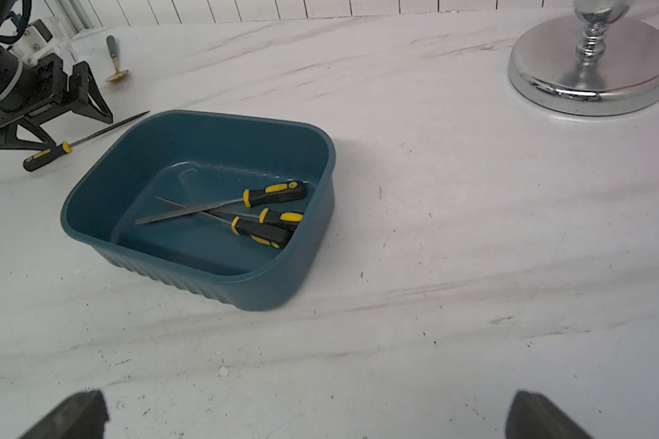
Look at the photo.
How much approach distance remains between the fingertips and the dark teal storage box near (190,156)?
approximately 0.375 m
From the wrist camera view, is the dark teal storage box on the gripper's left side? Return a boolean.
true
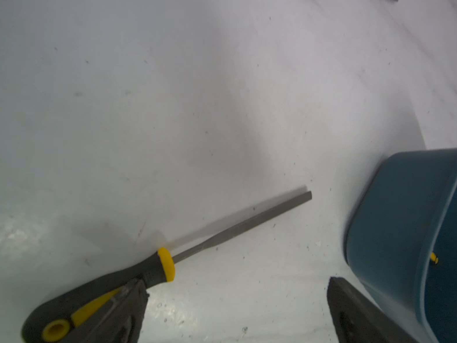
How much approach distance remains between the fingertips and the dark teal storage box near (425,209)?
approximately 0.071 m
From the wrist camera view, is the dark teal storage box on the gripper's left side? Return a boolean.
false
